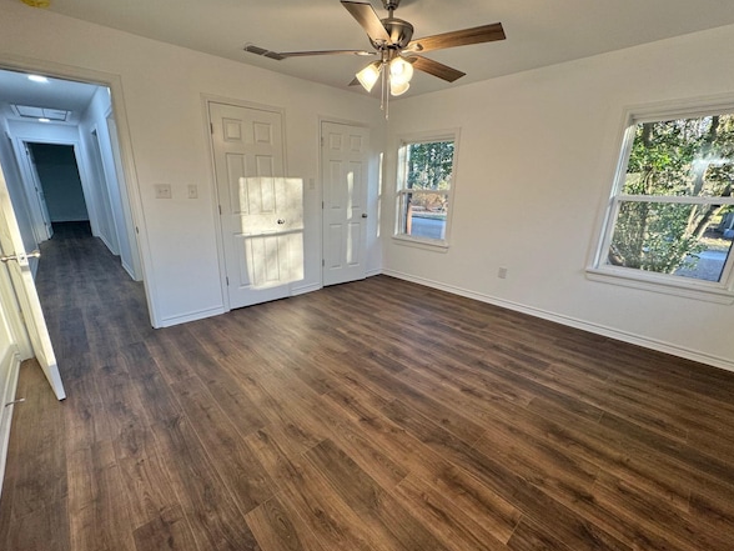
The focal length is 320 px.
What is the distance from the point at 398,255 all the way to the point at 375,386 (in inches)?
108

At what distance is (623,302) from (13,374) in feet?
15.5

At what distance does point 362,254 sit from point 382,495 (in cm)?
341

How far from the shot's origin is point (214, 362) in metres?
2.42

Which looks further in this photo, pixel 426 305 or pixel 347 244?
pixel 347 244

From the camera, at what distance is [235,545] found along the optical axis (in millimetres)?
1216

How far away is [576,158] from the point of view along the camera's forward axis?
2.97 metres

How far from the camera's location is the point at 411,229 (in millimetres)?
4562

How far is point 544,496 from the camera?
4.81 feet

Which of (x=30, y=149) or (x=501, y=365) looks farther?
(x=30, y=149)

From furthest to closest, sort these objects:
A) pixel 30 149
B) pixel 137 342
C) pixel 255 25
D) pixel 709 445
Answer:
pixel 30 149 → pixel 137 342 → pixel 255 25 → pixel 709 445

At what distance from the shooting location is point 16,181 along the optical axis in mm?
5149

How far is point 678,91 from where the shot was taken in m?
2.45

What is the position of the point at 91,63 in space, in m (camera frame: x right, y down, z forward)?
(-2.00, -1.54, 2.31)

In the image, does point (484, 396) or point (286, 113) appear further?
point (286, 113)

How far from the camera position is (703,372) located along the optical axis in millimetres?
2498

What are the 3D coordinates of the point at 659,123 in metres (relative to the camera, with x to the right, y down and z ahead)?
(2.32, -1.21, 2.64)

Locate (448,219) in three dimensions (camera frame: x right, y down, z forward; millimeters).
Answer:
(995, -684, 3988)

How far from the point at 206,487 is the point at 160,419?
63cm

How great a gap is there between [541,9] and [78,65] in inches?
124

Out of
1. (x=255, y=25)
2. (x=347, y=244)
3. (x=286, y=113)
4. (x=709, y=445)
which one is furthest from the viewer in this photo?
(x=347, y=244)

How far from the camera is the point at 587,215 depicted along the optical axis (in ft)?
9.83

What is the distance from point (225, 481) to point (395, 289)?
121 inches
